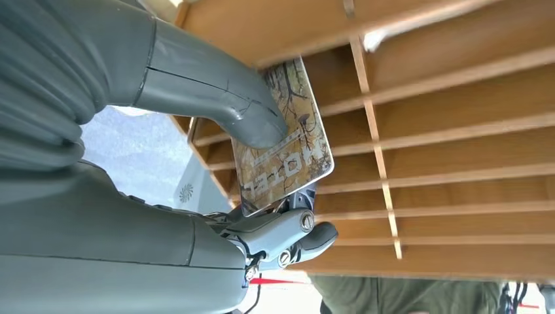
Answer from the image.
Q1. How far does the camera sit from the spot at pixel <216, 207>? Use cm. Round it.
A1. 130 cm

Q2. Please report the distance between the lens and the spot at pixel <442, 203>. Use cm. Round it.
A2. 15 cm

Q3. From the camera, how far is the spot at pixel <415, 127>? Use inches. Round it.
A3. 5 in

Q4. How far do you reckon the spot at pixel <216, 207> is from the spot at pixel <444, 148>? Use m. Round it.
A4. 1.23 m

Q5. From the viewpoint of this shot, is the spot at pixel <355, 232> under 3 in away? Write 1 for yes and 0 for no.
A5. 0

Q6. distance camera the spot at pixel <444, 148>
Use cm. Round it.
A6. 14 cm

